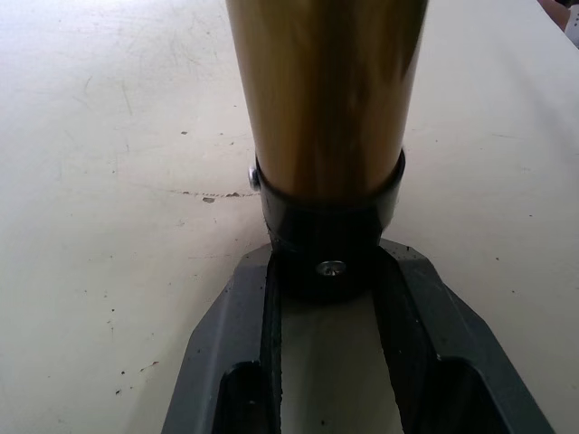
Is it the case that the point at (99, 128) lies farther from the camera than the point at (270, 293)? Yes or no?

yes

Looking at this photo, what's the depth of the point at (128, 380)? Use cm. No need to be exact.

9 centimetres

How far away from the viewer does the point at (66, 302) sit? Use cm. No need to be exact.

10 centimetres

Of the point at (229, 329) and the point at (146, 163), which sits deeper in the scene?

the point at (146, 163)

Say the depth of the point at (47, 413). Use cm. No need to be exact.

8 centimetres

